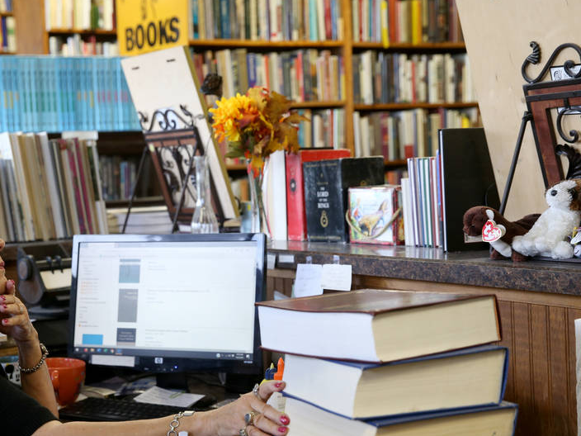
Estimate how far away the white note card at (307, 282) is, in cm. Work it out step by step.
Edges: (307, 263), (307, 296)
Physical size ≈ 7.2 cm
Apparent size = 296 - 263 = 33 px
Focal length ≈ 840 px
Distance = focal length × physical size / apparent size = 840 × 7.2 / 33 = 183.3 cm
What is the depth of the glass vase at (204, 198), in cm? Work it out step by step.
Edges: (205, 156), (204, 233)
Physical size ≈ 22.6 cm
Apparent size = √((205 - 204)² + (233 - 156)²) = 77 px
Distance = focal length × physical size / apparent size = 840 × 22.6 / 77 = 246.5 cm
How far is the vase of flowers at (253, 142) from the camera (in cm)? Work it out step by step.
Edges: (213, 105), (272, 236)
Physical size ≈ 38.2 cm
Apparent size = √((272 - 213)² + (236 - 105)²) = 144 px
Distance = focal length × physical size / apparent size = 840 × 38.2 / 144 = 222.8 cm
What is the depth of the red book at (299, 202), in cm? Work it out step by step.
Edges: (305, 149), (305, 240)
Physical size ≈ 24.0 cm
Apparent size = 240 - 149 = 91 px
Distance = focal length × physical size / apparent size = 840 × 24.0 / 91 = 221.5 cm
